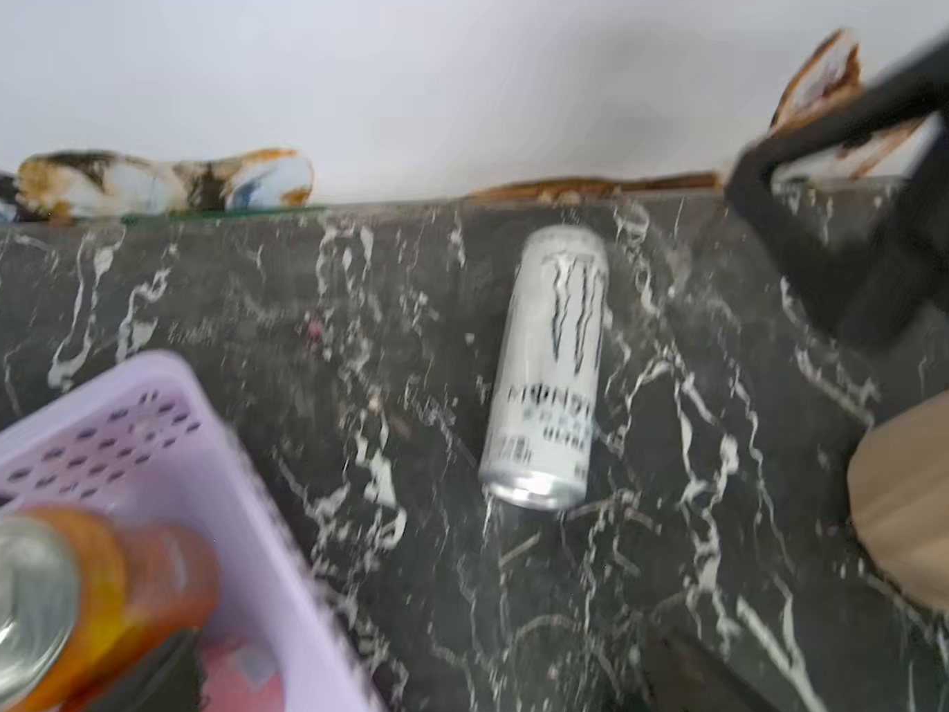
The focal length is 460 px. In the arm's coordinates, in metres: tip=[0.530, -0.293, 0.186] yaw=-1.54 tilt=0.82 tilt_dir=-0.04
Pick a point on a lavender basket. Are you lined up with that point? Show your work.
Lavender basket: at (130, 449)
Going straight down, the gripper lands at: (407, 601)
Gap right in the image ≈ -0.143 m
Gap up in the image ≈ 0.069 m
Image right, in the arm's axes = (cos(yaw), sin(yaw)) = (cos(-1.54), sin(-1.54)) = (0.031, -1.000)
Image up, in the arm's axes = (-sin(yaw), cos(yaw)) = (1.000, 0.031)
Move = gap right · image right + gap up · image up = -0.143 · (0.031, -1.000) + 0.069 · (1.000, 0.031) = (0.065, 0.145) m
Target = tip + move = (0.530, -0.293) + (0.065, 0.145) = (0.595, -0.148) m
Length of the move = √(0.065² + 0.145²) = 0.159 m
Lined up (within 0.02 m)? 0.159 ≥ 0.02, so no
